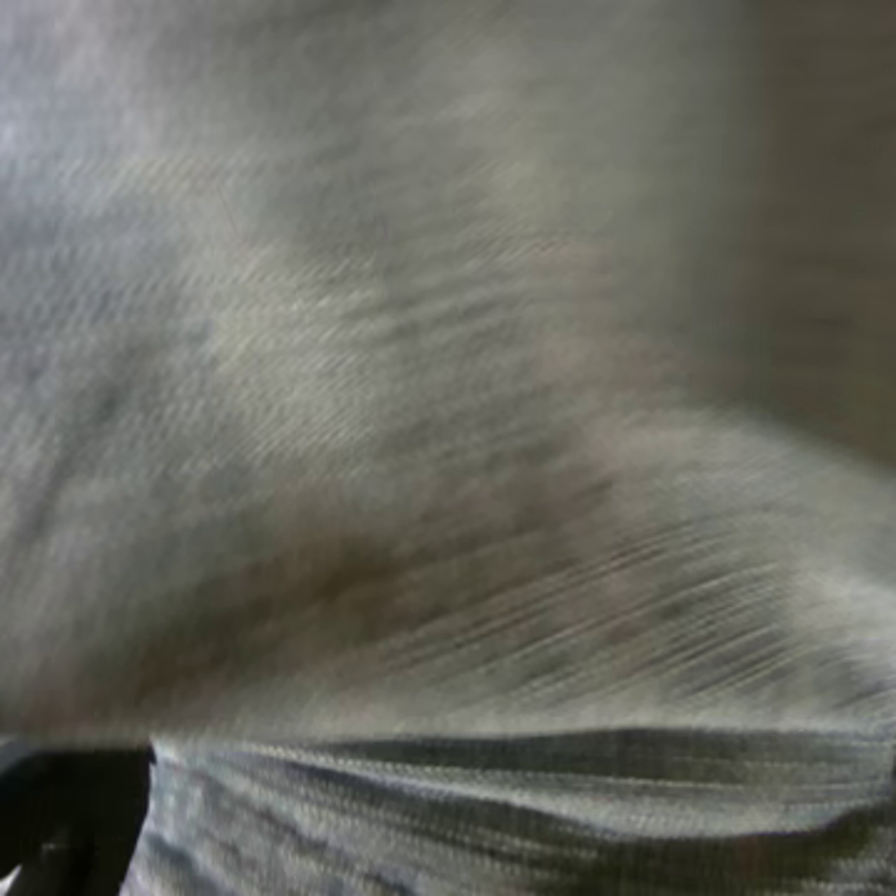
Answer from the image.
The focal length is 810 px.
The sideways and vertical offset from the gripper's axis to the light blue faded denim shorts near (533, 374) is 0.001 metres to the right and 0.038 metres up.
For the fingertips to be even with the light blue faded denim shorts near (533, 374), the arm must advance 0.022 metres.
